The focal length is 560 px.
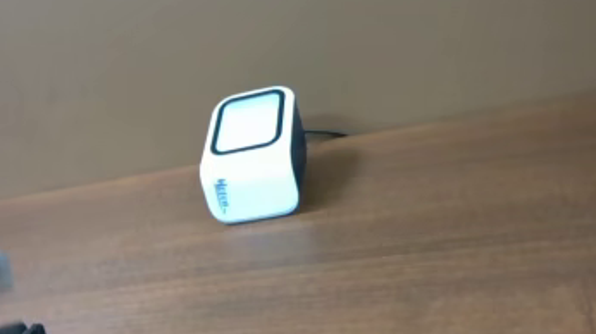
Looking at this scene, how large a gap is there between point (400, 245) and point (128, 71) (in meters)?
0.391

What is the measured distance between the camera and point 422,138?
1.901 ft

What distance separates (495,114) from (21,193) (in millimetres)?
619

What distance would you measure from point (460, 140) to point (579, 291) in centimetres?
24.4

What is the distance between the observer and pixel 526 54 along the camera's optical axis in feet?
1.833

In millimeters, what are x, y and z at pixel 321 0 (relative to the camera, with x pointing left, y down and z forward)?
(-24, -171, 571)

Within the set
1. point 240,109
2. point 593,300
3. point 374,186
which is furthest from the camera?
point 240,109

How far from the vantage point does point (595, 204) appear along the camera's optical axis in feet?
1.331

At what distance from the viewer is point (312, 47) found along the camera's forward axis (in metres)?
0.597

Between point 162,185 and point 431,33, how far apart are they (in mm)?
351

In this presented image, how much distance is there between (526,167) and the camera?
0.476 meters

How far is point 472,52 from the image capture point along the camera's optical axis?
56.8 cm

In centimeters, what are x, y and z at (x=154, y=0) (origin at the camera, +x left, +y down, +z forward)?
(15.4, -17.9, 60.3)

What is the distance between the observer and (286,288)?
42.6 centimetres

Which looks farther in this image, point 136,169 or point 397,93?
point 136,169

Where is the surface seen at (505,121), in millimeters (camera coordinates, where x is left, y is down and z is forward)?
(-213, -47, 562)

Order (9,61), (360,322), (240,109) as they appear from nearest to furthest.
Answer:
(360,322) → (240,109) → (9,61)

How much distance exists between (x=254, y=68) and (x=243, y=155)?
0.485ft

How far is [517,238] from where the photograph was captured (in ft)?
1.300

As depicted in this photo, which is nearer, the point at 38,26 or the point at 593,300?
the point at 593,300

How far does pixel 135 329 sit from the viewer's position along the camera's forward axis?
43.5cm

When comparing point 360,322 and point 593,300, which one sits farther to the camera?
point 360,322

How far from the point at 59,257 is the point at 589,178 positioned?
504 millimetres
